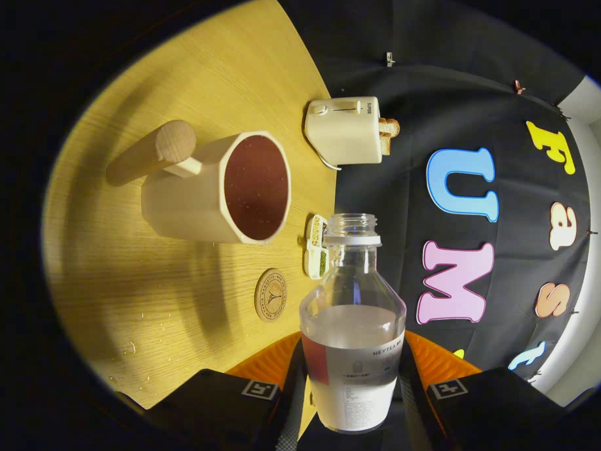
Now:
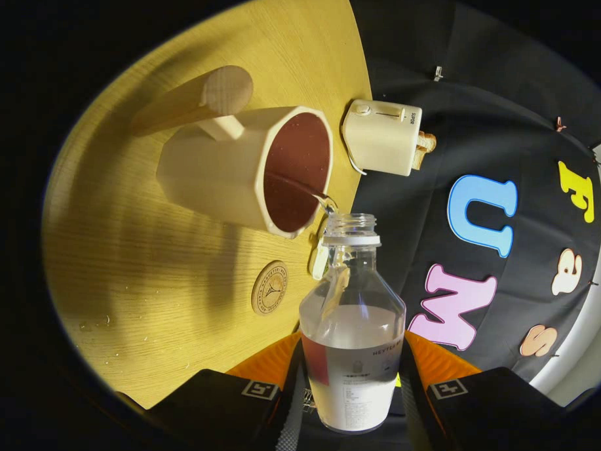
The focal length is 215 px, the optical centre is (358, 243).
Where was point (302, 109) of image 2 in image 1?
[246, 134]
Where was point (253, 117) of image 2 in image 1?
[206, 152]
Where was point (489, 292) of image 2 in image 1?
[488, 259]
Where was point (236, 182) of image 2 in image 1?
[207, 209]
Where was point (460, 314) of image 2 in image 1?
[465, 286]
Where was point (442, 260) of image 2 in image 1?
[434, 236]
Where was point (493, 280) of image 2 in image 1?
[489, 247]
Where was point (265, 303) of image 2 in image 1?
[269, 309]
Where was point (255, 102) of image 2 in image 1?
[211, 129]
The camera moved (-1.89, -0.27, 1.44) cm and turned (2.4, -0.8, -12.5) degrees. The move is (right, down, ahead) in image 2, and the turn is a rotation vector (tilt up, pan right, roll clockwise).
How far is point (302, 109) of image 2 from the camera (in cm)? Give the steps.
In image 1: (246, 134)
Lens distortion: too large to triangulate
Depth ≈ 8.7 cm
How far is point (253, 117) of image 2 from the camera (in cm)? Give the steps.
In image 1: (206, 152)
Lens distortion: too large to triangulate
Depth ≈ 7.8 cm
